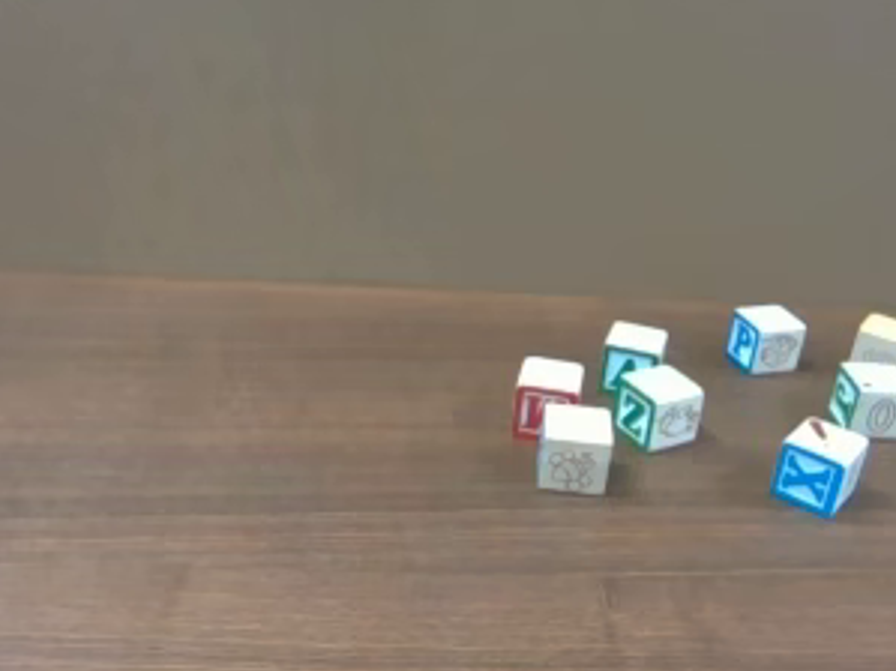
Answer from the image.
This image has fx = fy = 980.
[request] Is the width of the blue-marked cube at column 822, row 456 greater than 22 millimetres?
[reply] yes
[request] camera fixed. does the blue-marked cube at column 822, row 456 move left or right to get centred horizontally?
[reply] left
